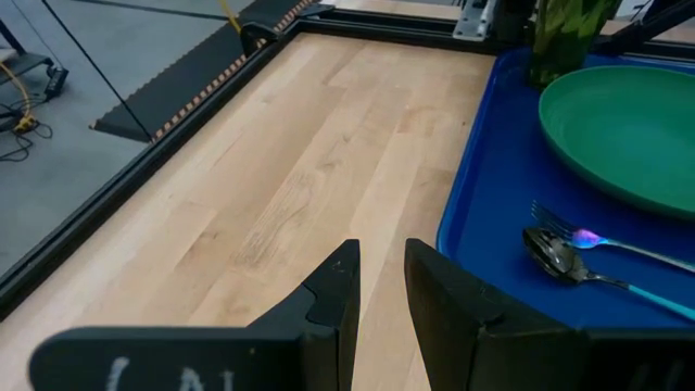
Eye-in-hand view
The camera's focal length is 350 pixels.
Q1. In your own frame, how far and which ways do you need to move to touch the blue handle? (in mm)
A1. Right: 238 mm, then down: 118 mm, then forward: 141 mm.

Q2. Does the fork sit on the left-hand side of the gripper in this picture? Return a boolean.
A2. False

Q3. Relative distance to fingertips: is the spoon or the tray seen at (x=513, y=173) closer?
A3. The spoon.

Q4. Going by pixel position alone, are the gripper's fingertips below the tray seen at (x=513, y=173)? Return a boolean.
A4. True.

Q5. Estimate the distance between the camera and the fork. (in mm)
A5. 329 mm.

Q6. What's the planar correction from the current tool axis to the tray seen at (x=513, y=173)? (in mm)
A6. Right: 169 mm, then down: 50 mm.

